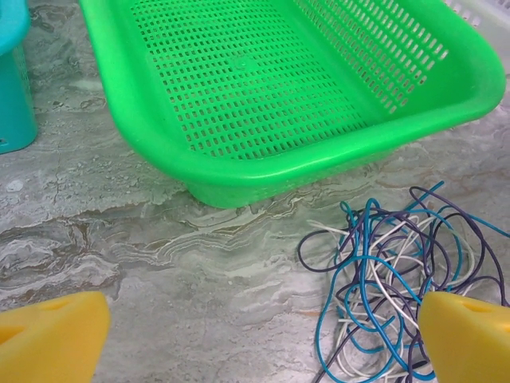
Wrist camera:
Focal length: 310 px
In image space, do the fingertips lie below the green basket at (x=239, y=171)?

Yes.

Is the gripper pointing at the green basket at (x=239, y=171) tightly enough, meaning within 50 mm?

Yes.

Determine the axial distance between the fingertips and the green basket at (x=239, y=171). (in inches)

2.5

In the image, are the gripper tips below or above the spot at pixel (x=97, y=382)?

Above.

